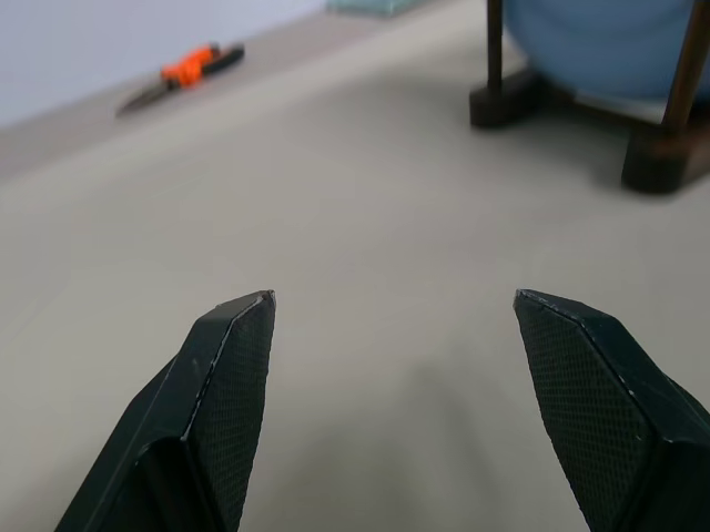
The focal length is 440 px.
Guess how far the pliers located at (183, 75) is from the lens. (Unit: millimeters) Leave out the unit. 455
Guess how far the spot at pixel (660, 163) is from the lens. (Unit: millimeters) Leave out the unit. 168
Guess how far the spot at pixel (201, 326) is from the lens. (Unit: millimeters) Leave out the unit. 76
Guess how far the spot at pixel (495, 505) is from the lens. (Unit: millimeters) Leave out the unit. 88
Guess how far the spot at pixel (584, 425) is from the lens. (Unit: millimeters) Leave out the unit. 73
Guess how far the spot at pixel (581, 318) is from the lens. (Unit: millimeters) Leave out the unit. 77
